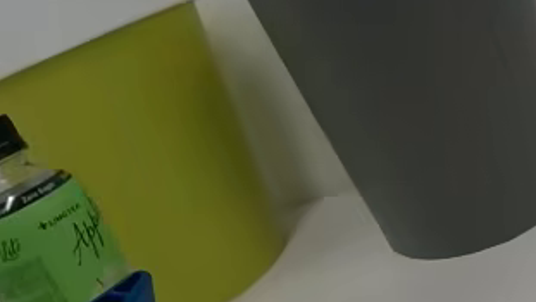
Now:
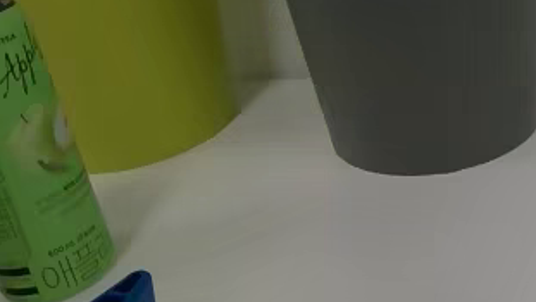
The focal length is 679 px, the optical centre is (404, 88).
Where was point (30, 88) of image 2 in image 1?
[100, 251]
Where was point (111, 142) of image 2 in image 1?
[177, 295]
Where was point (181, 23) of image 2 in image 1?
[220, 164]
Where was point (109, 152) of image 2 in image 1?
out of view
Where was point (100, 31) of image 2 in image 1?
[148, 190]
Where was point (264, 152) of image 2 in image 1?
[325, 268]
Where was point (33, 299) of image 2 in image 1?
out of view
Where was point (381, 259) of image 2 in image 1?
out of view
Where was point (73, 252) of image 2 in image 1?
out of view
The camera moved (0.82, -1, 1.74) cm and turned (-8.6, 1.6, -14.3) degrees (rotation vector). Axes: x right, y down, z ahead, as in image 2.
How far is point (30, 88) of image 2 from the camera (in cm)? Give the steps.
Same point in image 1: (100, 251)
Lens distortion: small
With the camera's turn undone = (100, 251) rotated by (8.6, -1.6, 14.3) degrees = (64, 67)
Disparity in x = 64 - 30 = 34 px
Pixels from centre = 64 - 404 = -340 px
Depth = (focal length * move right - pixels from centre * move ahead) / disparity = (679 * 0.82 - (-340) * 1.74) / 34 = (556.78 - (-591.6)) / 34 = 1148.38 / 34 = 33.8 cm
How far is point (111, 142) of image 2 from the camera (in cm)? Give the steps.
Same point in image 1: (177, 295)
Lens distortion: small
With the camera's turn undone = (177, 295) rotated by (8.6, -1.6, 14.3) degrees = (131, 127)
Disparity in x = 131 - 111 = 20 px
Pixels from centre = 131 - 404 = -273 px
Depth = (focal length * move right - pixels from centre * move ahead) / disparity = (679 * 0.82 - (-273) * 1.74) / 20 = (556.78 - (-475.02)) / 20 = 1031.8 / 20 = 51.6 cm
